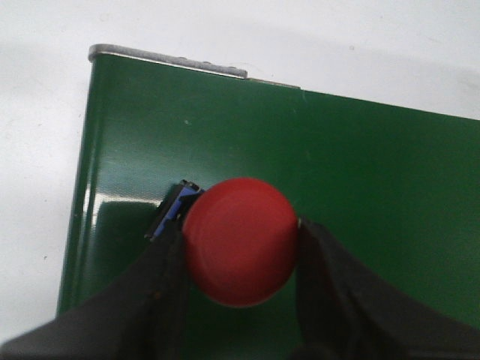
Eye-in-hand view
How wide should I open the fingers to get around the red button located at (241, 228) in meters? About 0.036 meters.
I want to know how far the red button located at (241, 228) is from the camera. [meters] About 0.116 meters.
